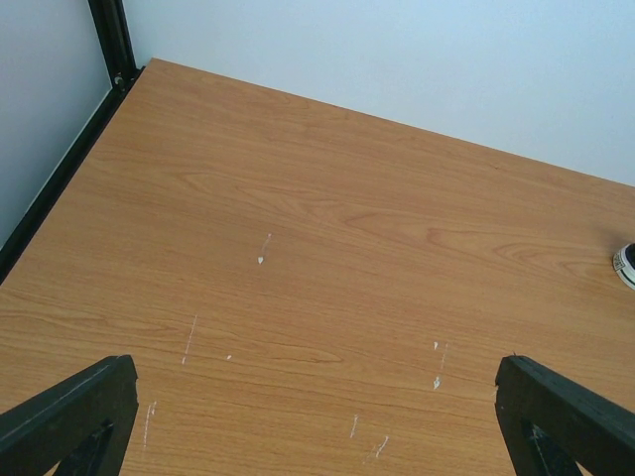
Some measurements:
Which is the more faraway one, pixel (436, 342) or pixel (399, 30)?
Pixel (399, 30).
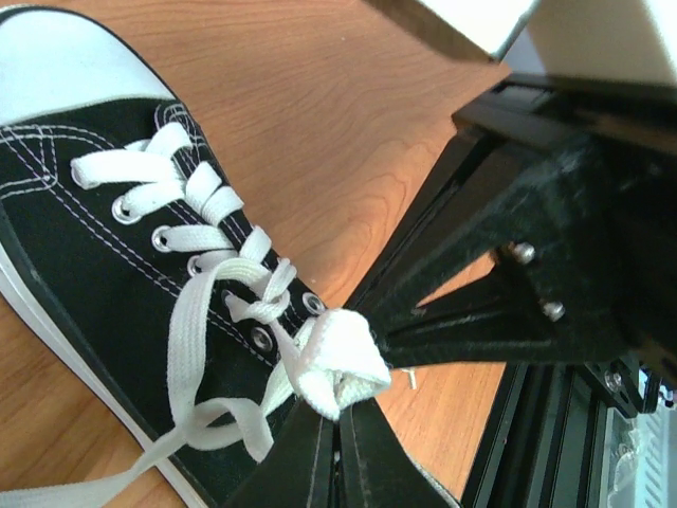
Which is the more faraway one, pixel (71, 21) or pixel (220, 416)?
Pixel (71, 21).
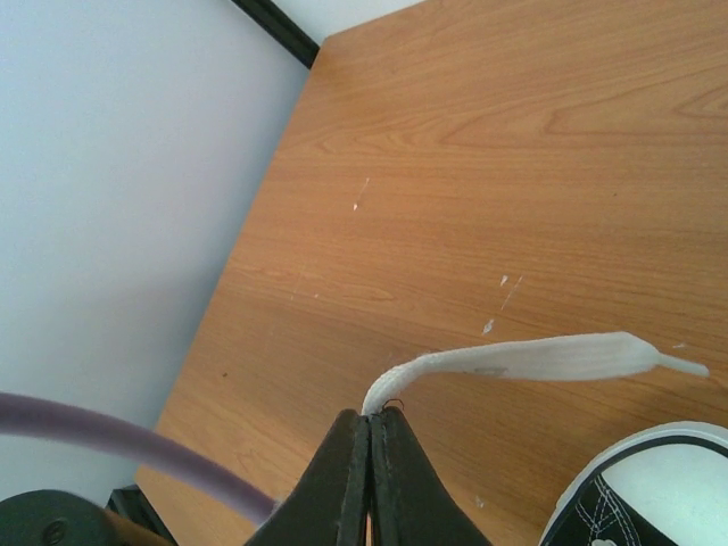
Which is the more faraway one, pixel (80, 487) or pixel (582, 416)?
Pixel (80, 487).
